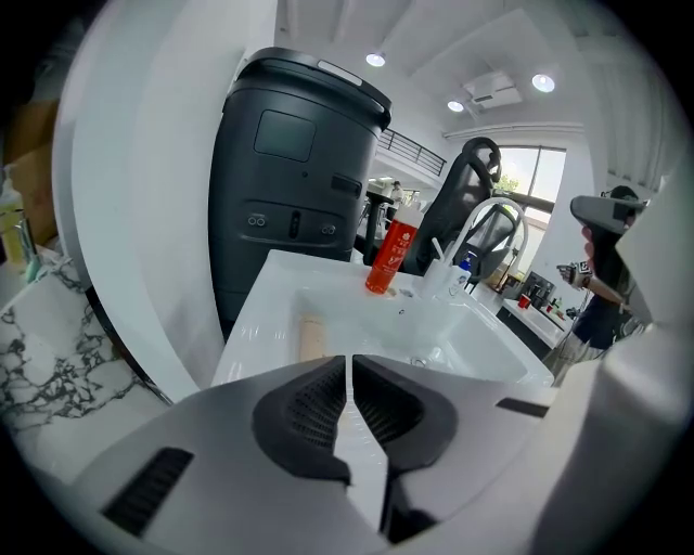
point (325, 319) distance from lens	36.5cm
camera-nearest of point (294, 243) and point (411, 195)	point (294, 243)
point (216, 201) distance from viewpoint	35.4cm
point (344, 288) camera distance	37.4cm
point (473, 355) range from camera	41.0cm
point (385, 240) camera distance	36.0cm
